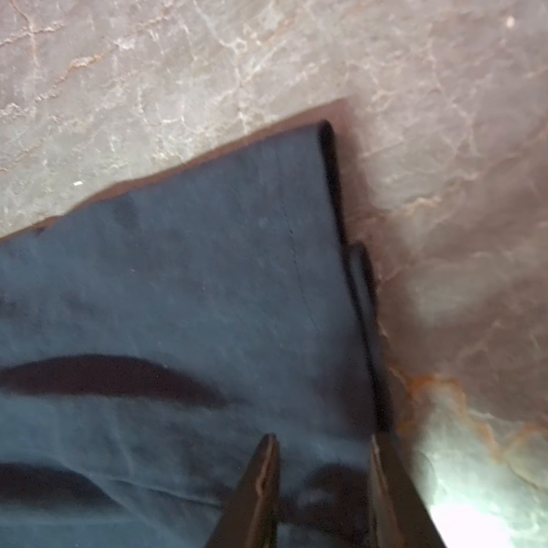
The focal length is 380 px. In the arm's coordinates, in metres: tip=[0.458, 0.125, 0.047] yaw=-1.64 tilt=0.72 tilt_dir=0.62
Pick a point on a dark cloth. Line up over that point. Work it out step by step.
Dark cloth: pixel (28, 411)
Where the gripper would land: (357, 414)
Gap right in the picture ~ -0.156 m
Gap up in the picture ~ -0.019 m
Picture right, in the arm's axes = (cos(yaw), sin(yaw)) = (cos(-1.64), sin(-1.64)) = (-0.069, -0.998)
Picture up, in the arm's axes = (-sin(yaw), cos(yaw)) = (0.998, -0.069)
Move = gap right * picture right + gap up * picture up = -0.156 * (-0.069, -0.998) + (-0.019) * (0.998, -0.069) = (-0.008, 0.157) m
New position = tip + move = (0.458, 0.125) + (-0.008, 0.157) = (0.450, 0.282) m
Length of the move = sqrt((-0.008)**2 + 0.157**2) = 0.157 m
Already lined up (within 0.02 m)? 0.157 >= 0.02, so no
